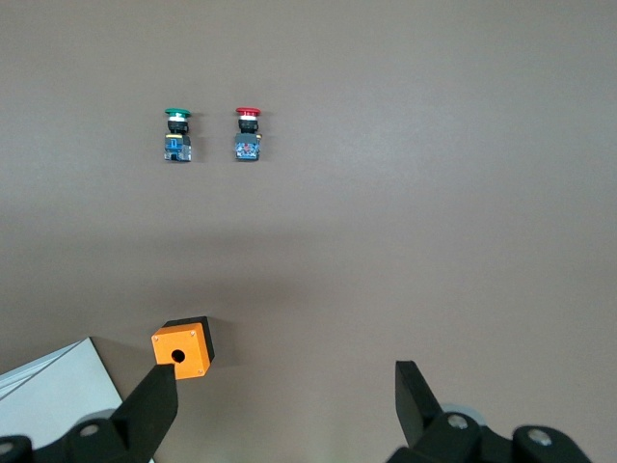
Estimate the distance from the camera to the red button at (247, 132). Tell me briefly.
About 58cm from the camera.
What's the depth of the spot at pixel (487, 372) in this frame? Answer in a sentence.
It's about 65cm away.
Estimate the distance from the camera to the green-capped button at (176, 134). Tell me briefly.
Close to 57cm.
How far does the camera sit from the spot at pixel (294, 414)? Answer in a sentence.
It's 67cm away.
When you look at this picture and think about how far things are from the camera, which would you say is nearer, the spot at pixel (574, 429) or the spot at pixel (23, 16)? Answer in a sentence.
It looks like the spot at pixel (23, 16) is nearer.
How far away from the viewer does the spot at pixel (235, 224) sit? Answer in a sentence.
It's about 62cm away.
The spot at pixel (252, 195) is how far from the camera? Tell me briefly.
Depth: 61cm.
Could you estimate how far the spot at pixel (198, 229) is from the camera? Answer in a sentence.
I'd say 62cm.
